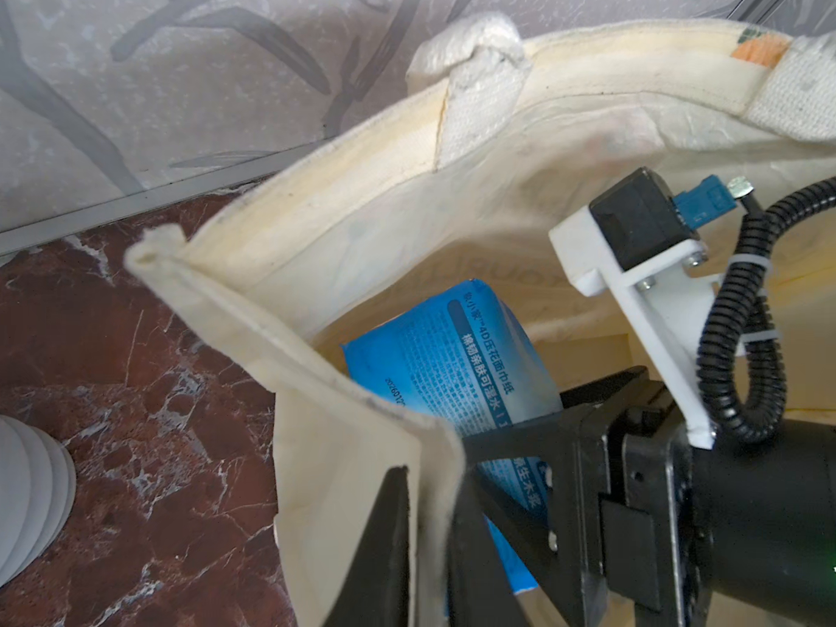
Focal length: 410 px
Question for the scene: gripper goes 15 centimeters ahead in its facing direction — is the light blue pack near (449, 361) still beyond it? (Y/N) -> N
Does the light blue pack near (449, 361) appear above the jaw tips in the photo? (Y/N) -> Y
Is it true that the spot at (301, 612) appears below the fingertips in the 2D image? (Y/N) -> Y
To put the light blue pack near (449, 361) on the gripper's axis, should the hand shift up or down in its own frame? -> down
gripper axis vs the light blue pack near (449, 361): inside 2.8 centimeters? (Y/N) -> N
